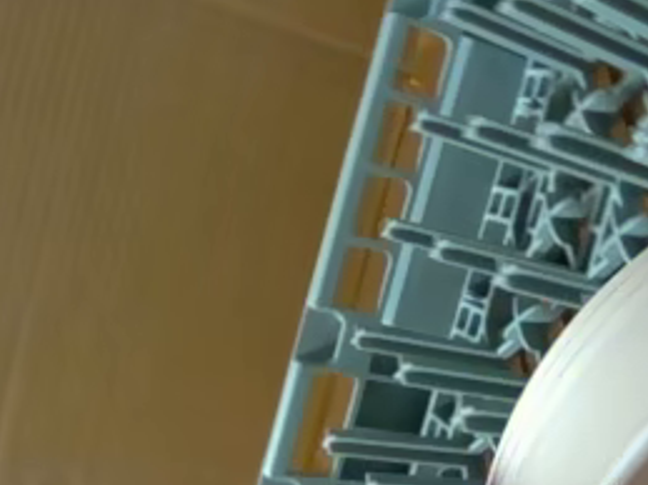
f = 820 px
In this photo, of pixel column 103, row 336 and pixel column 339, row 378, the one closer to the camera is pixel column 339, row 378.
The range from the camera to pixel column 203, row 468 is 0.63 m.
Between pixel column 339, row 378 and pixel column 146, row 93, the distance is 0.25 m.
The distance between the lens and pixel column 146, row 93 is 0.57 m.
